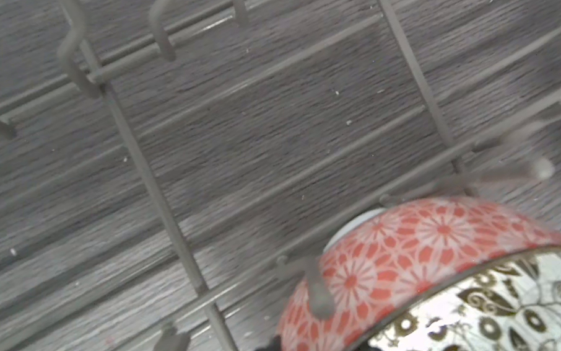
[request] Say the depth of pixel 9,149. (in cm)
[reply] 18
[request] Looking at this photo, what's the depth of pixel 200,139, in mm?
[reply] 185
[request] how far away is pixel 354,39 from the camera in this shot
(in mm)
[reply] 189
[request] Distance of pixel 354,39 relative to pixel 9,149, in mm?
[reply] 154
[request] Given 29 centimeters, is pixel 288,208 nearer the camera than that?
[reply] Yes.
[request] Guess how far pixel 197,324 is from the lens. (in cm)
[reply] 19
